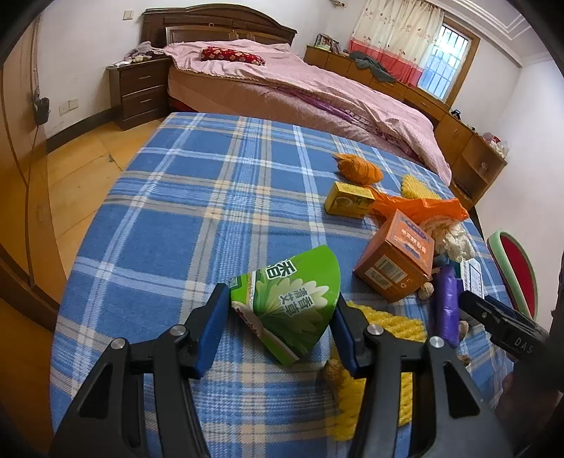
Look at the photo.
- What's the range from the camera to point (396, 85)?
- Roughly 214.6 centimetres
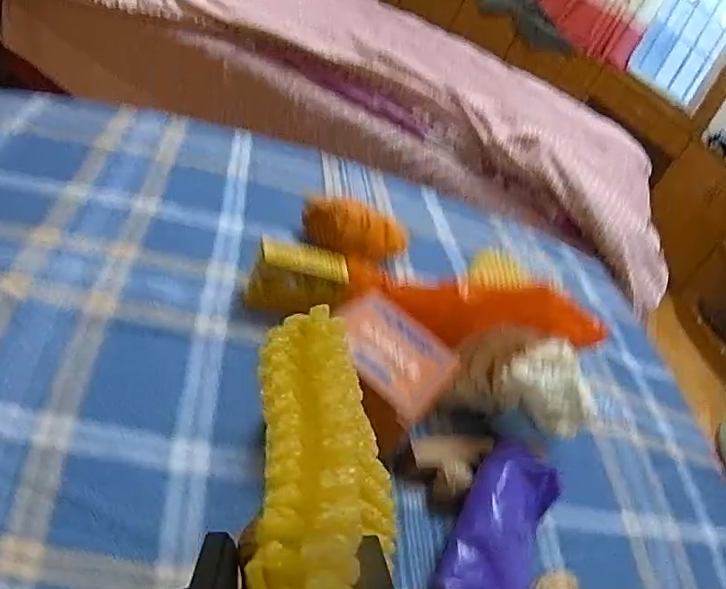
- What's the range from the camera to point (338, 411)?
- Roughly 11.5 centimetres
